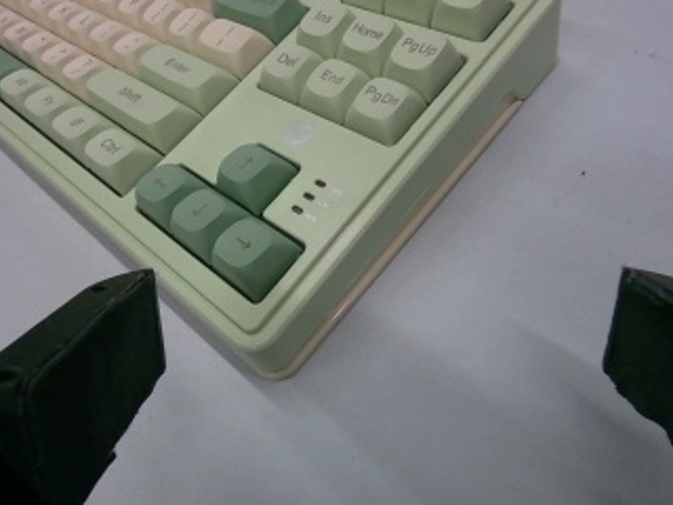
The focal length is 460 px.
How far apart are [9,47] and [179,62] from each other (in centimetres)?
10.1

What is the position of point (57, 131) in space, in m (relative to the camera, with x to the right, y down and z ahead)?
(-0.097, -0.042, 0.159)

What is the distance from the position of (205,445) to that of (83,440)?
0.194 ft

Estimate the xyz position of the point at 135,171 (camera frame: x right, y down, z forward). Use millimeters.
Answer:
(-64, -26, 146)

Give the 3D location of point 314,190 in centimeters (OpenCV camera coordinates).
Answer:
(-0.6, -1.7, 12.6)

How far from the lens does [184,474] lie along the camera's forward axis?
11.8cm

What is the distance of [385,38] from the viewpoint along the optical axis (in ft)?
0.45

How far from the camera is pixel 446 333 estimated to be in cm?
12.4

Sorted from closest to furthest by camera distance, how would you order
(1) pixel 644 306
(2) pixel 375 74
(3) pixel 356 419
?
(1) pixel 644 306 → (3) pixel 356 419 → (2) pixel 375 74

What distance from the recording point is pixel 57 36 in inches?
8.01

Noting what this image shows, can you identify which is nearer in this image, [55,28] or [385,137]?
[385,137]

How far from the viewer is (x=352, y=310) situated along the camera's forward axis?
0.13 m

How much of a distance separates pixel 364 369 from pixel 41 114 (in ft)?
0.48

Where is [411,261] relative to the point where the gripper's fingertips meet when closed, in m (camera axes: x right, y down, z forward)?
(0.013, -0.004, 0.025)

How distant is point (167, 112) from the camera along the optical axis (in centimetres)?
15.0

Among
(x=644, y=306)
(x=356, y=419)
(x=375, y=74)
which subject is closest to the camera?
(x=644, y=306)

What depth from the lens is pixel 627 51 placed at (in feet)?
0.54

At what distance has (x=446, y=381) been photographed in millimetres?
117

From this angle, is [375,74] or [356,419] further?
[375,74]

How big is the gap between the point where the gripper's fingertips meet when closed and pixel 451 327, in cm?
2.8

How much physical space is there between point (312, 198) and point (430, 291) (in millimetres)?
43

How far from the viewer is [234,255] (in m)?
0.11

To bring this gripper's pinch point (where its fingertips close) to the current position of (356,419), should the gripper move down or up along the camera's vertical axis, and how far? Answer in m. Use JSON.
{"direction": "down", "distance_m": 0.036}

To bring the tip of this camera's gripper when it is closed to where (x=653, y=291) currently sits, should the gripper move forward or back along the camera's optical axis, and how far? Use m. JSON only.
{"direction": "back", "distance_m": 0.039}

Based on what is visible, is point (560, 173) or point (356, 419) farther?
point (560, 173)

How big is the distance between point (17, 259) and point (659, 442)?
0.21m

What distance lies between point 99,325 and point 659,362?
0.292ft
